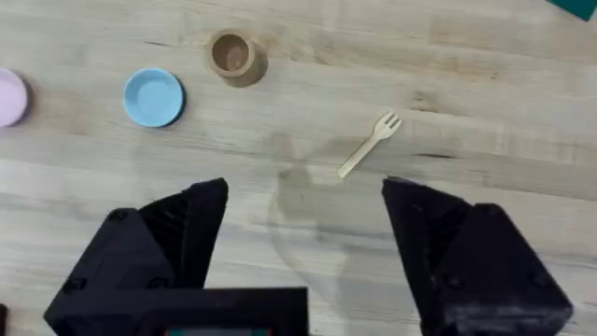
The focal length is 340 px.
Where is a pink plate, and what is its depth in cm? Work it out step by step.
Position in the image: (9, 98)
Edge pixels: (15, 73), (15, 123)
Size in the image = 123 - 73 = 50 px
Physical size ≈ 6.6 cm
Depth = focal length · physical size / size in the image = 340 · 6.6 / 50 = 44.9 cm
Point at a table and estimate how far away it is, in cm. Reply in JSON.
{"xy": [522, 121], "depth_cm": 46.1}
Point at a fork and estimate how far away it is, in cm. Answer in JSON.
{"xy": [369, 145], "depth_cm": 45.7}
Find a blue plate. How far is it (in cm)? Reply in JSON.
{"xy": [153, 96], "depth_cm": 45.7}
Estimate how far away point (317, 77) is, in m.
0.461
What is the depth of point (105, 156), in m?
0.461
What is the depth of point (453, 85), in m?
0.461
